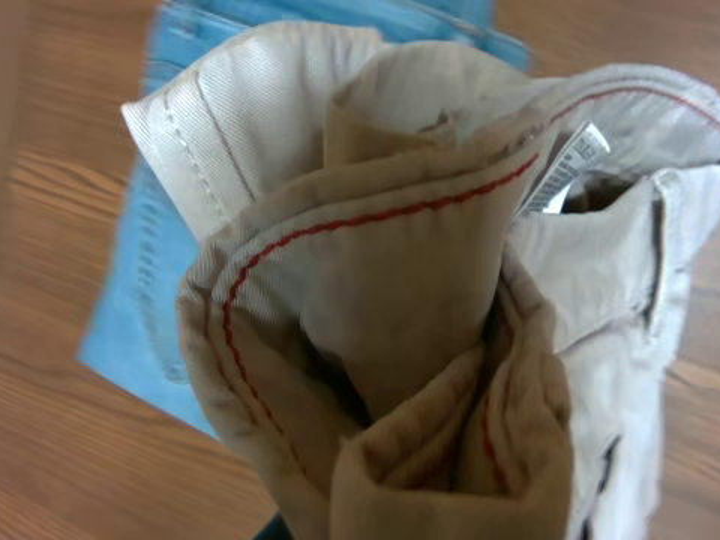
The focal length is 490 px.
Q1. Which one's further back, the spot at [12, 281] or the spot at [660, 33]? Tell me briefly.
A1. It would be the spot at [12, 281].

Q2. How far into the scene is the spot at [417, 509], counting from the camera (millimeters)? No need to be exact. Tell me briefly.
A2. I'd say 63 millimetres.

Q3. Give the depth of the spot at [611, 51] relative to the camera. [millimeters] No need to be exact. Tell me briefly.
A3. It's 262 millimetres away.

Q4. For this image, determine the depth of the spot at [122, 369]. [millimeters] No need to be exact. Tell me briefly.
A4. Looks like 385 millimetres.

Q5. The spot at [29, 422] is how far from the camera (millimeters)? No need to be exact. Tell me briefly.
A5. Looks like 425 millimetres.

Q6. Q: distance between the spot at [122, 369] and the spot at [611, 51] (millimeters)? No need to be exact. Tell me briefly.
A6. Just about 397 millimetres.

